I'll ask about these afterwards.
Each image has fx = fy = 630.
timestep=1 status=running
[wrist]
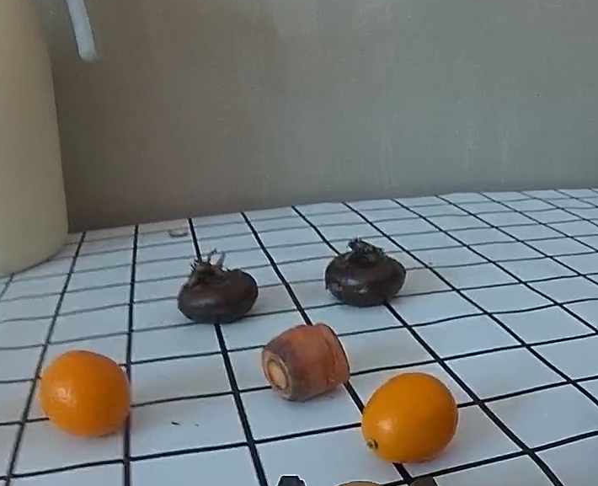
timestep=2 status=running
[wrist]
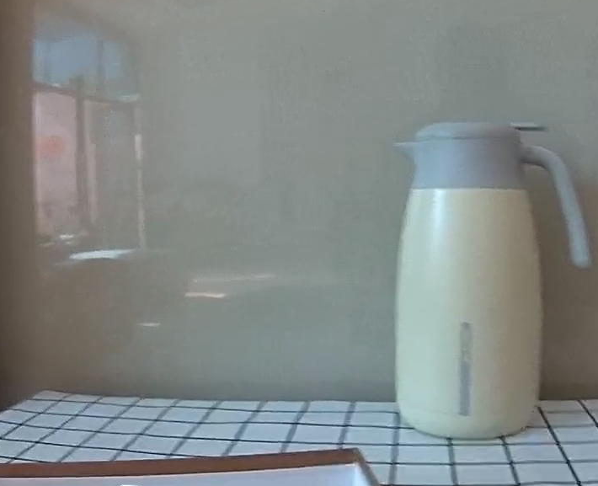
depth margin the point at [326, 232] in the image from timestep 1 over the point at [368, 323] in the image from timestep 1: 17.2 centimetres.
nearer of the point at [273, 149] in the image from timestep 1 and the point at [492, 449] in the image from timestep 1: The point at [492, 449] in the image from timestep 1.
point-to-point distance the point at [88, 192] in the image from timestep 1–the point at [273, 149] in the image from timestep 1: 17.7 centimetres.
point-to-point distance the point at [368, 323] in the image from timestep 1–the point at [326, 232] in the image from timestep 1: 18.0 centimetres.
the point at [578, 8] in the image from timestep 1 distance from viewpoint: 61.7 centimetres.
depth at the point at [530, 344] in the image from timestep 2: 51.9 centimetres.
